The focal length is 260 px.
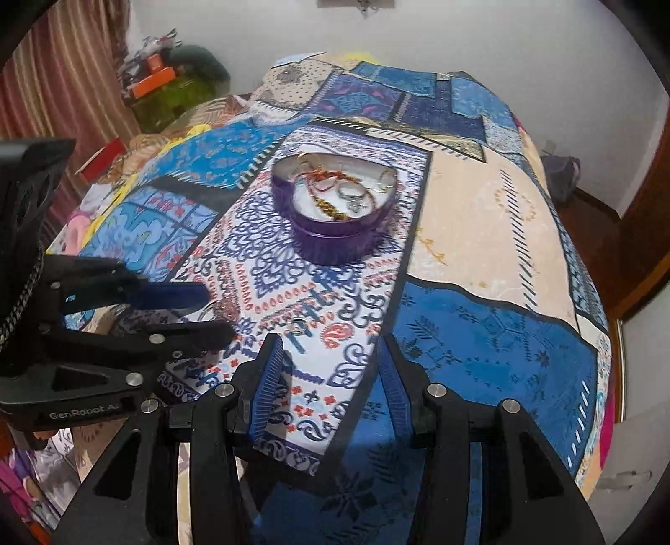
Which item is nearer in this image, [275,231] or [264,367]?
[264,367]

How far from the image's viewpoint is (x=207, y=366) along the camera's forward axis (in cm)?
12.7

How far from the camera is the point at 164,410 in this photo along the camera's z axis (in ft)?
0.20

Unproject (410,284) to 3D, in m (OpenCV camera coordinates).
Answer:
(0.053, 0.005, 0.159)

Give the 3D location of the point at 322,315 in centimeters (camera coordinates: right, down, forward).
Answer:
(-0.2, 2.1, 14.4)

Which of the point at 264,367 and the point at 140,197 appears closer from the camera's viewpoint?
the point at 264,367

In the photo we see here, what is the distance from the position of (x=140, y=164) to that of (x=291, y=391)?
976mm

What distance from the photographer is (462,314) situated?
0.460 ft

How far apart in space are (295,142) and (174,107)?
1.52m

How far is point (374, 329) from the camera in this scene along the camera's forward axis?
0.443 ft

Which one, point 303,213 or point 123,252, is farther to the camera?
point 123,252

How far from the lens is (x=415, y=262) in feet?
0.57

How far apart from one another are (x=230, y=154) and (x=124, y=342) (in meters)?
0.28

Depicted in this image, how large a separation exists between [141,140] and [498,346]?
1.27m

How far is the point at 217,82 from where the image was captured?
1.31m

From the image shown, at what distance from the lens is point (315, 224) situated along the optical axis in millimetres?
148

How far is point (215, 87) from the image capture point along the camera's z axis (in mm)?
1350
